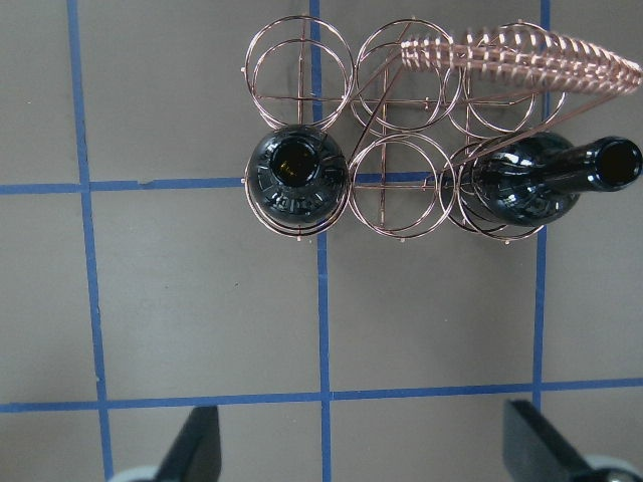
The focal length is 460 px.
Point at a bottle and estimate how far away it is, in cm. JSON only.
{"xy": [297, 170], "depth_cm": 23.6}
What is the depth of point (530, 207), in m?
0.327
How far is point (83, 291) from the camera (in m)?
0.494
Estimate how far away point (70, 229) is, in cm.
48.6
